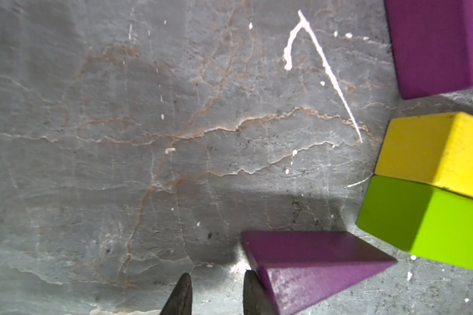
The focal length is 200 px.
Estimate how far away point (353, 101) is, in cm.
10.4
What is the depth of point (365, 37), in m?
0.10
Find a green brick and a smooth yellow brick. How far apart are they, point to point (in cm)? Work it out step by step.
Green brick: at (452, 230), depth ≈ 8.8 cm
Smooth yellow brick: at (442, 150), depth ≈ 8.4 cm
Difference across the image ≈ 3.3 cm
Depth difference = 8.8 − 8.4 = 0.4 cm
Straight-line distance = √(difference across the image² + depth difference²) = √(3.3² + 0.4²) = 3.3 cm
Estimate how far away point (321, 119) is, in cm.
10.3
